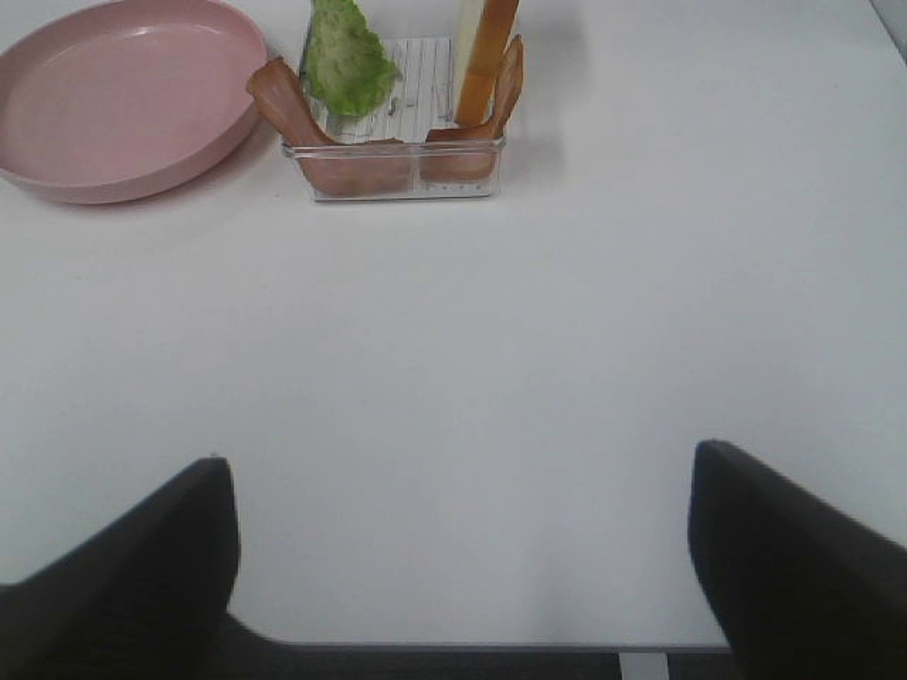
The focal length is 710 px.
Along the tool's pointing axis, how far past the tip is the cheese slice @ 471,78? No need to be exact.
355 millimeters along the approach axis.
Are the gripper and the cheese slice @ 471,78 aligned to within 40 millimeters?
no
